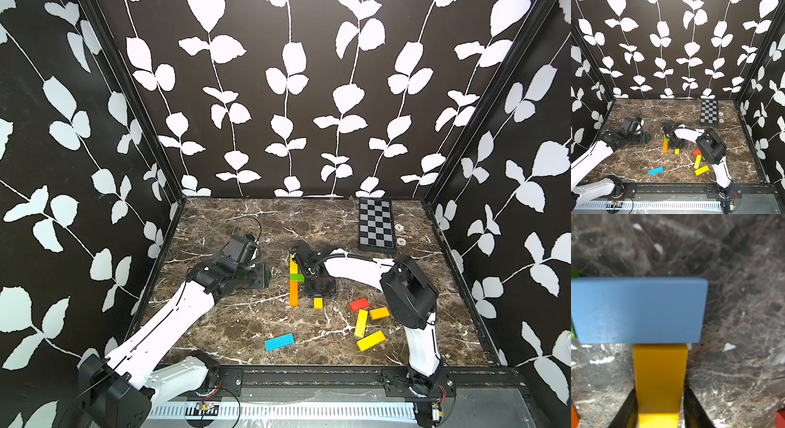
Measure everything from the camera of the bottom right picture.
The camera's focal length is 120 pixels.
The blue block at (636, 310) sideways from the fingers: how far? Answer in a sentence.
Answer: Measured sideways from the fingers, the position of the blue block at (636, 310) is 0.4 in to the left.
